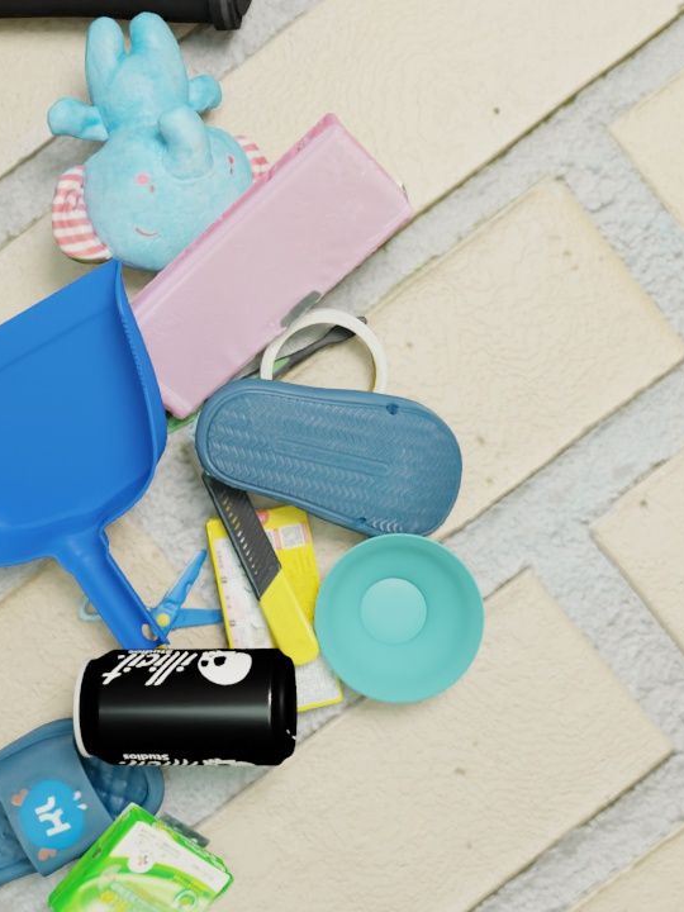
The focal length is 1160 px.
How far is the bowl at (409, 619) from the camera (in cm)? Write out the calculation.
Edges: (315, 618), (484, 618)
Real span across the view: about 12.5 cm
Apparent span = 484 - 315 = 169 px
Distance = focal length * real span / apparent span = 1160 * 12.5 / 169 = 85.8 cm
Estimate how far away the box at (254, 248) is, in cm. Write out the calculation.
Edges: (154, 372), (378, 163)
Real span across the view: about 21.6 cm
Apparent span = sqrt((378 - 154)^2 + (372 - 163)^2) = 306 px
Distance = focal length * real span / apparent span = 1160 * 21.6 / 306 = 81.9 cm
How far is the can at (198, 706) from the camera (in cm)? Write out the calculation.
Edges: (73, 706), (297, 706)
Real span across the view: about 15.7 cm
Apparent span = 297 - 73 = 224 px
Distance = focal length * real span / apparent span = 1160 * 15.7 / 224 = 81.3 cm
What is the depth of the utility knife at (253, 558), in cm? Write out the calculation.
Edges: (221, 481), (301, 666)
Real span across the view: about 14.6 cm
Apparent span = sqrt((301 - 221)^2 + (666 - 481)^2) = 202 px
Distance = focal length * real span / apparent span = 1160 * 14.6 / 202 = 83.8 cm
